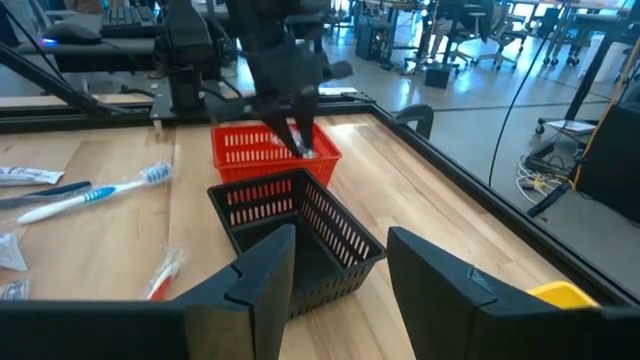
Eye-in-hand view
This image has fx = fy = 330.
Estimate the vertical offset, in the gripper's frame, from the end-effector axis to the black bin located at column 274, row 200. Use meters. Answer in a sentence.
The up/down offset of the black bin located at column 274, row 200 from the tool axis, in the end effector's frame, is 0.093 m down.
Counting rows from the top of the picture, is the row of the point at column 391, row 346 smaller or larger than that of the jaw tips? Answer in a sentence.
The row number is larger for the point at column 391, row 346.
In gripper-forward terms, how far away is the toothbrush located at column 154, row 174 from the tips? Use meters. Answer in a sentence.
Along the gripper's pointing direction, the toothbrush located at column 154, row 174 lies ahead of the fingertips by 0.286 m.
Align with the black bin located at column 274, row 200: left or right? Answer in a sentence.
From the hand's current position, the black bin located at column 274, row 200 is to the left.
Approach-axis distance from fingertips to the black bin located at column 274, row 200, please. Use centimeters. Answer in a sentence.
The fingertips would come level with the black bin located at column 274, row 200 after a forward move of 24.1 cm.
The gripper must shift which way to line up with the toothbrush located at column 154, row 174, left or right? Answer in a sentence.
The side of the gripper that the toothbrush located at column 154, row 174 is on is the left.
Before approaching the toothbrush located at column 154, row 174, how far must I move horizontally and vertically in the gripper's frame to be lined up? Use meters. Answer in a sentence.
The sideways and vertical offset from the gripper's axis to the toothbrush located at column 154, row 174 is 0.215 m to the left and 0.078 m down.
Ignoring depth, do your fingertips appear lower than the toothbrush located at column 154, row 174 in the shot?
Yes.
